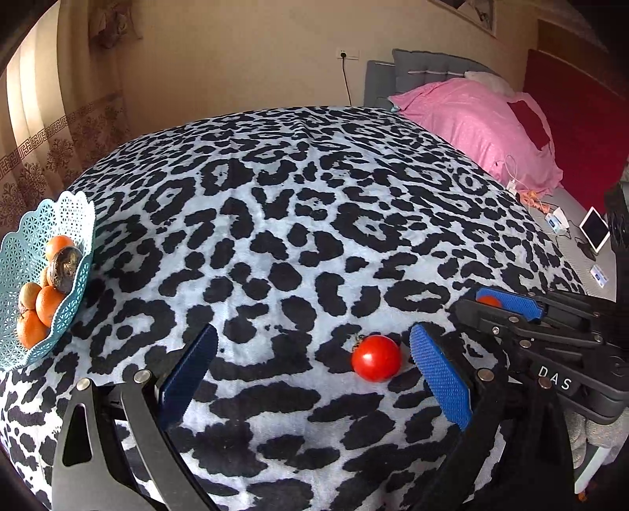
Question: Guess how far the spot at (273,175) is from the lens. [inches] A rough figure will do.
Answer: Looks like 11 in.

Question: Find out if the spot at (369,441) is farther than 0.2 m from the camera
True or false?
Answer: false

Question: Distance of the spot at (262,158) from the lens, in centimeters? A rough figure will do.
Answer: The depth is 29 cm.

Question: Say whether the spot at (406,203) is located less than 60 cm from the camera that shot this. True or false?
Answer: true

